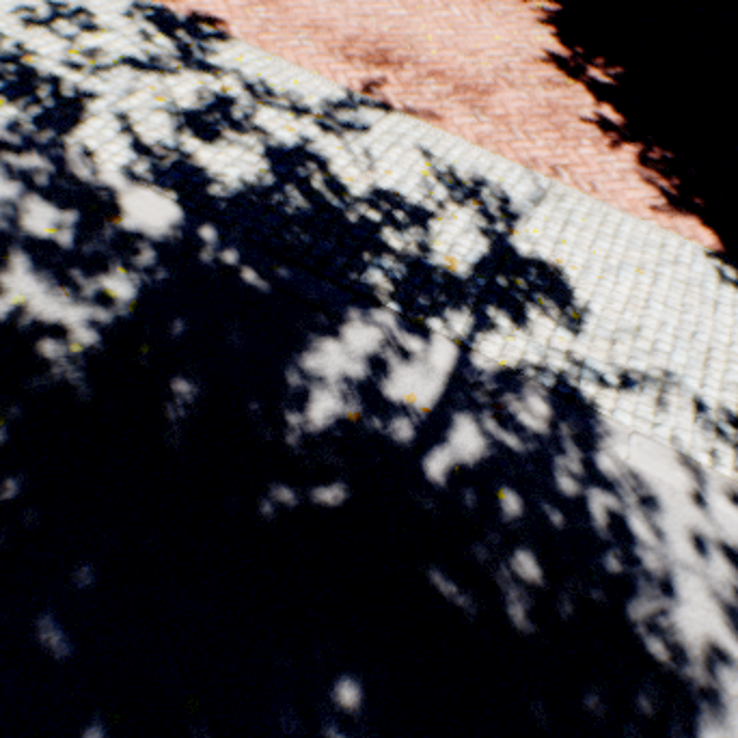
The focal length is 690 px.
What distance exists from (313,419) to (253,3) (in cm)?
696

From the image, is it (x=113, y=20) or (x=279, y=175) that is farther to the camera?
(x=113, y=20)

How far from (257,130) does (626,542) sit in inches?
215

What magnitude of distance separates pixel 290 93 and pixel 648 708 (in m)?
7.16

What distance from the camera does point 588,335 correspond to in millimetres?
6281

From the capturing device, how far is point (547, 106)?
9052mm

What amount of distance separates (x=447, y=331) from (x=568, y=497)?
178 centimetres

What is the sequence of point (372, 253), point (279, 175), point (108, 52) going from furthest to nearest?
point (108, 52) > point (279, 175) > point (372, 253)

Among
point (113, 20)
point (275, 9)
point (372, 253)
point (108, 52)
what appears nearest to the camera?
point (372, 253)

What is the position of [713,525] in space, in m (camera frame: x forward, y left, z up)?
(5.10, -2.62, -1.19)

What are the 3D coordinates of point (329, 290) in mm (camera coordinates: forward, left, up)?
(6031, 329, 672)

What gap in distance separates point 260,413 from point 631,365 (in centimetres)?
335

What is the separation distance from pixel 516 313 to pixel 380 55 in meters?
4.78

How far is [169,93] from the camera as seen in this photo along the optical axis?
7556mm

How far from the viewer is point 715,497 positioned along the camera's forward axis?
5.28 metres

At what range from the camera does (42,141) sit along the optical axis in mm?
6641

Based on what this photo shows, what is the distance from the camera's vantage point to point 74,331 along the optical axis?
5.21 meters

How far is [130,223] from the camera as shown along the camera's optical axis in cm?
612

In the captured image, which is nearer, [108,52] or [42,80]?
[42,80]

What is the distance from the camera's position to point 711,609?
4.62 m

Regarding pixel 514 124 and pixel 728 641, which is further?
pixel 514 124

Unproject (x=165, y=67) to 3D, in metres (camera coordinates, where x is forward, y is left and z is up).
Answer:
(7.92, 2.25, 3.35)

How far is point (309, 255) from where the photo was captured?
6264mm
